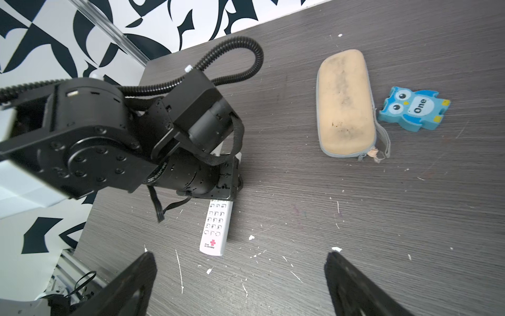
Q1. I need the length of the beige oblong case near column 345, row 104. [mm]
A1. 180

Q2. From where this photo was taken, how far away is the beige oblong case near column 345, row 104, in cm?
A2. 27.3

